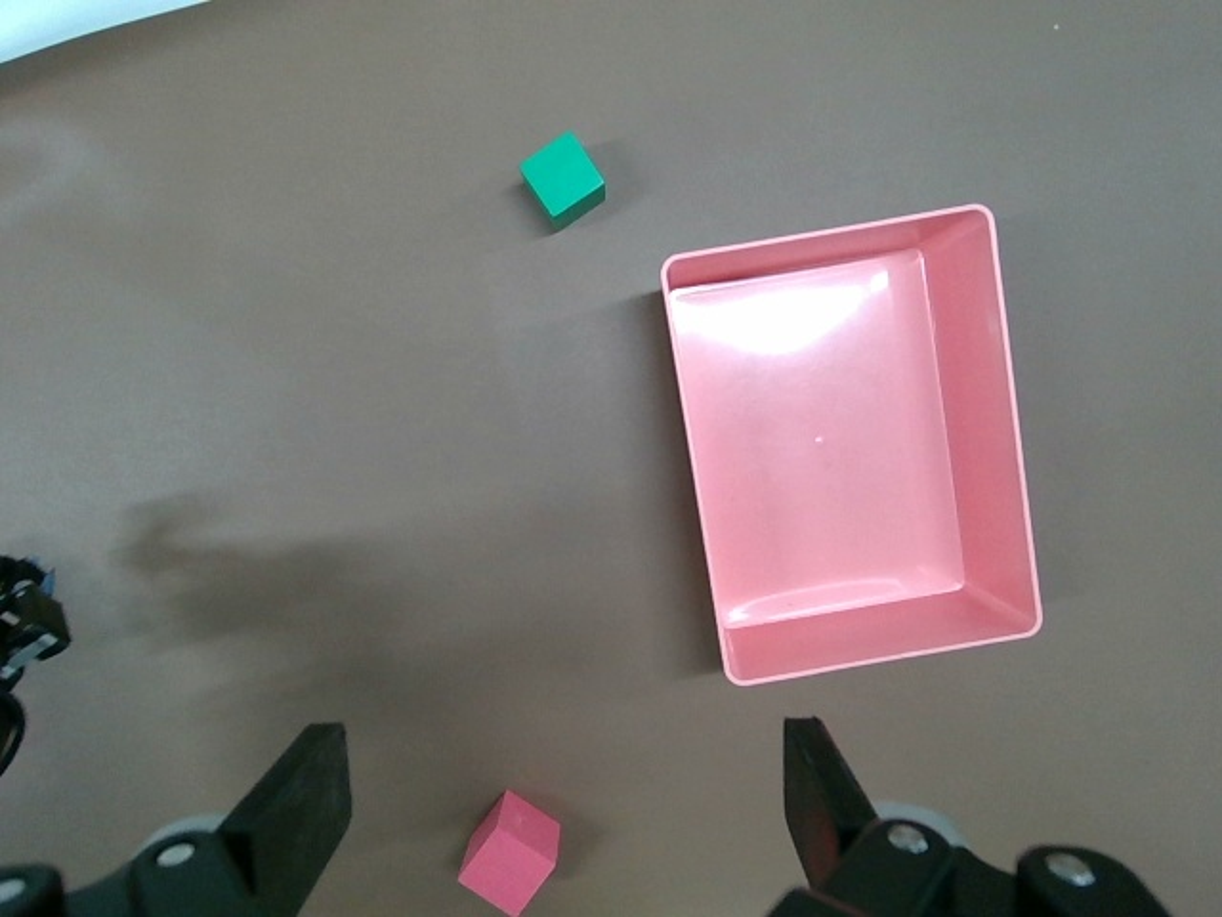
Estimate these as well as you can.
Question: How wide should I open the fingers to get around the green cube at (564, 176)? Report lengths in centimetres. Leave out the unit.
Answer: 5.1

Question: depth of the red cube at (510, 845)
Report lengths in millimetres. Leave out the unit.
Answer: 605

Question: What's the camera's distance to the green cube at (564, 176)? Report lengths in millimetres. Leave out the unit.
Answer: 567

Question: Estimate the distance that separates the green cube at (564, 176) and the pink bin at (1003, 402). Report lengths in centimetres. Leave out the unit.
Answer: 37.6

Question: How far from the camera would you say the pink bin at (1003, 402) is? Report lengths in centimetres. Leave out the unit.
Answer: 55.6

